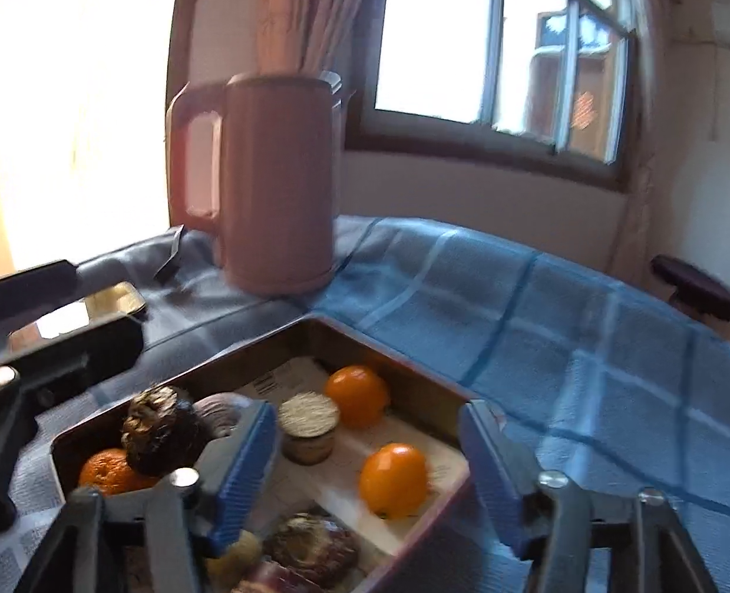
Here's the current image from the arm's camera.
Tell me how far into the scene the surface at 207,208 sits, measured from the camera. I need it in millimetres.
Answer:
381 mm from the camera.
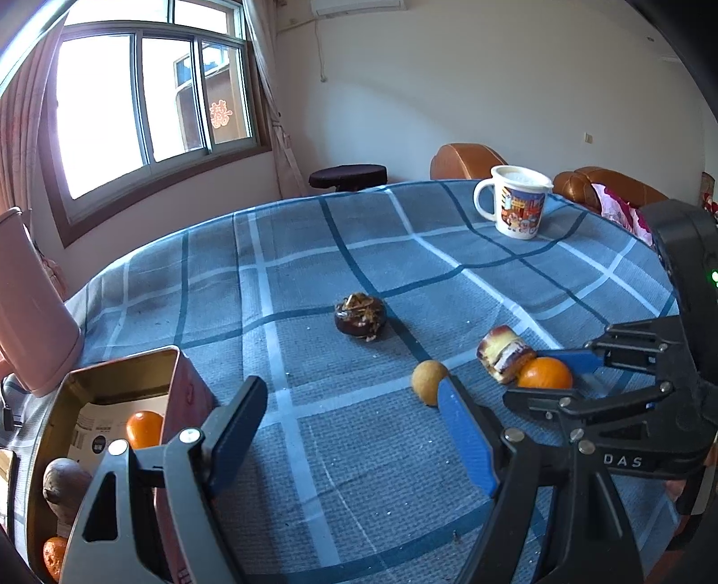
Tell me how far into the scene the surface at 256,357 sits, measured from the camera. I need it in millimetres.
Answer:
211 mm from the camera.
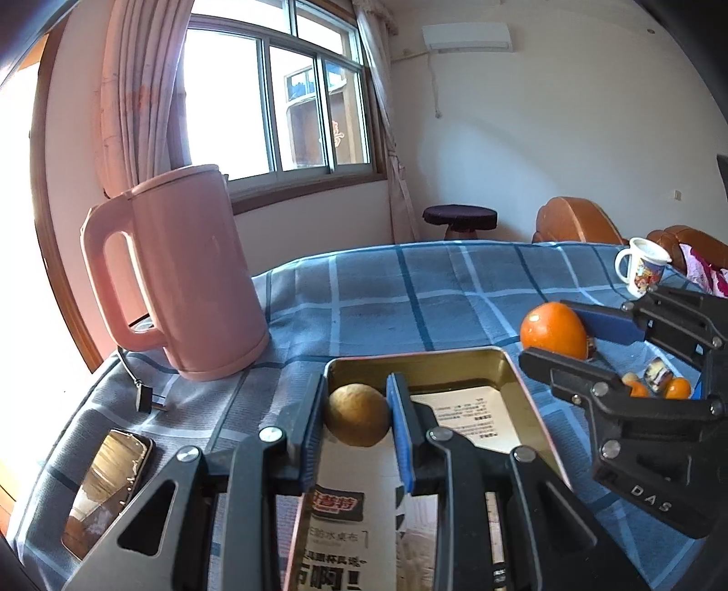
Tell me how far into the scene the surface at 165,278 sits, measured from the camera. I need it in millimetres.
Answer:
230 mm from the camera.
